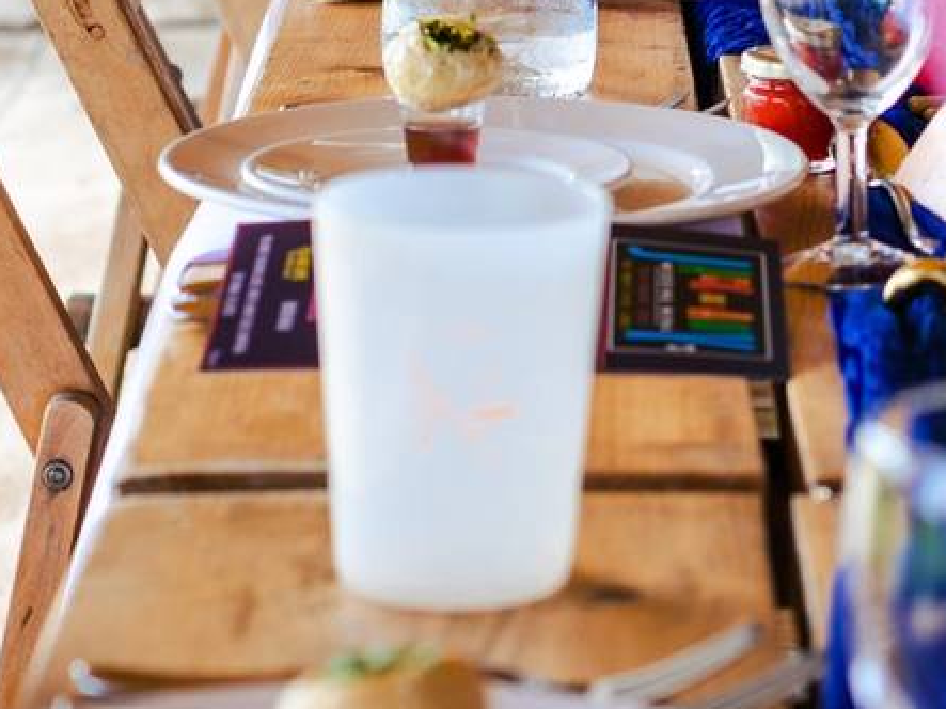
End to end, the place card at pixel (x=641, y=302) spans about 0.7 feet.
In actual size, the bigger of the water glass at pixel (x=455, y=379) and the white dinner plate at pixel (x=633, y=131) is the white dinner plate.
A gripper closing on the water glass at pixel (x=455, y=379) needs an opening of about 0.3 feet.
